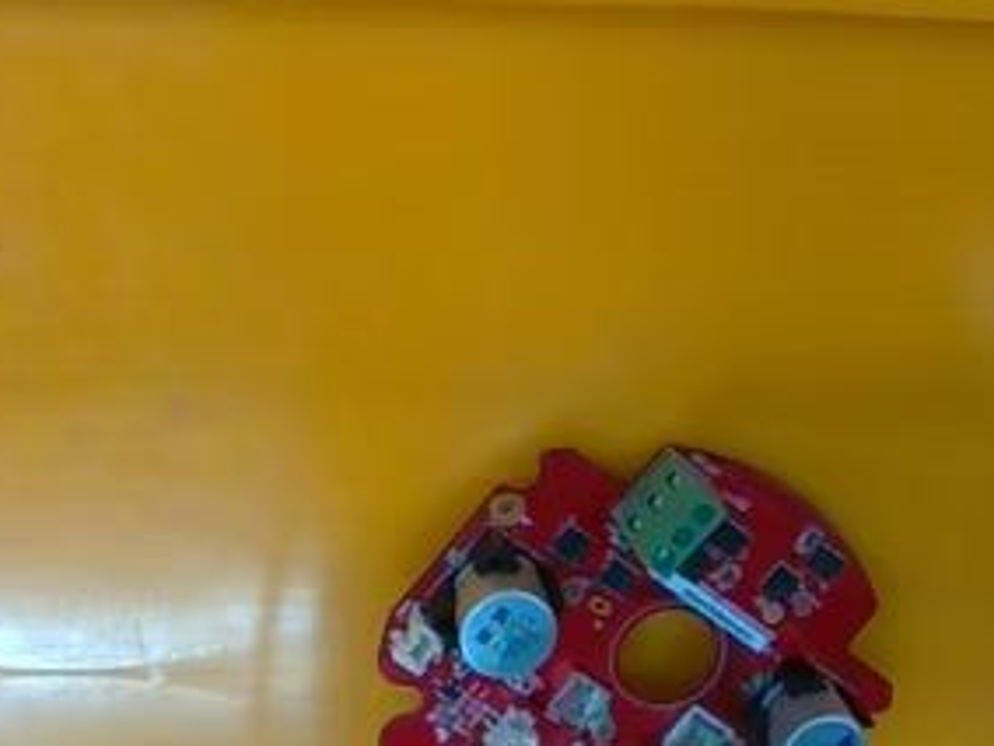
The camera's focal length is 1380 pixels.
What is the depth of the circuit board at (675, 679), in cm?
25.6
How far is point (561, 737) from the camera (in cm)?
24.5
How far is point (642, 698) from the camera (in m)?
0.248
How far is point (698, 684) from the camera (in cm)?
25.2
